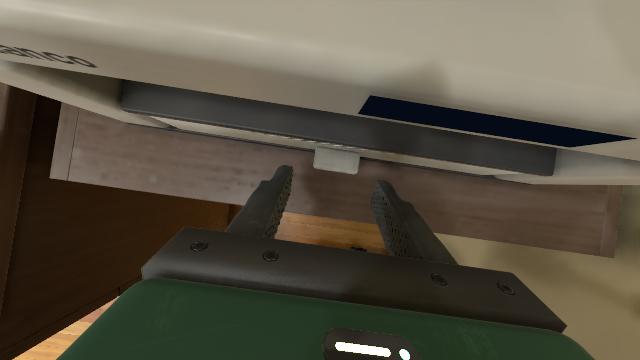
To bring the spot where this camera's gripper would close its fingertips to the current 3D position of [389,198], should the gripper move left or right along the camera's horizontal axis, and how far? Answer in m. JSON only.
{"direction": "right", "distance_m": 0.035}

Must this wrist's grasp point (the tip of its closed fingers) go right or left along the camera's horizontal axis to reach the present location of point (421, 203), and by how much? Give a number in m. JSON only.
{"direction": "right", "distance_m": 0.097}

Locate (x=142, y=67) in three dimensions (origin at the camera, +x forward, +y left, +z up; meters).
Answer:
(0.078, 0.061, 0.039)

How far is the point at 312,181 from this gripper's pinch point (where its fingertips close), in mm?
56

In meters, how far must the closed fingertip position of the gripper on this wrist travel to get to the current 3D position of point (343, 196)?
0.057

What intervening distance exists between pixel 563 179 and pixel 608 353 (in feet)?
0.865

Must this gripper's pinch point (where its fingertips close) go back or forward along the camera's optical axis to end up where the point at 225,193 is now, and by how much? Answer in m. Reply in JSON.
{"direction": "forward", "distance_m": 0.049}

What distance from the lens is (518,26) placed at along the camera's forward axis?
63mm

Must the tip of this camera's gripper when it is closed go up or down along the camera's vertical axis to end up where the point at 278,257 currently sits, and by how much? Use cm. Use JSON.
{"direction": "down", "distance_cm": 1.7}

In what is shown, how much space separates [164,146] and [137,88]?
8.4 centimetres

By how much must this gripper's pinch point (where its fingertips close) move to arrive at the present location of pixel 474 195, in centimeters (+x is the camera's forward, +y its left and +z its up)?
(5.9, -15.5, -1.1)

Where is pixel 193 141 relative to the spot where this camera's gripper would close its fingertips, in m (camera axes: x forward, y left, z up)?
(0.049, 0.140, 0.045)

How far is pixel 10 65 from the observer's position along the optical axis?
0.343 ft

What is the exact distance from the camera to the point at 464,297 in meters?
0.063

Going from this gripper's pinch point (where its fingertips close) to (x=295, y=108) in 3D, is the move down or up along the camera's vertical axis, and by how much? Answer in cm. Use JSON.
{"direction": "up", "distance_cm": 5.7}

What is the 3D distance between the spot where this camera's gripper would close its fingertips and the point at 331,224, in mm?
795

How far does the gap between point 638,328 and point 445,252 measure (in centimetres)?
34.5

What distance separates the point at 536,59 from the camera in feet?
0.206

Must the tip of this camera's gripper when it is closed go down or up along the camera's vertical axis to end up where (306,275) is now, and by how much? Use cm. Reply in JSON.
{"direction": "down", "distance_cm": 2.1}

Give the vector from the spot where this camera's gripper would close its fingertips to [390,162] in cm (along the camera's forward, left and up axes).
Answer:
(4.8, -6.2, 2.3)
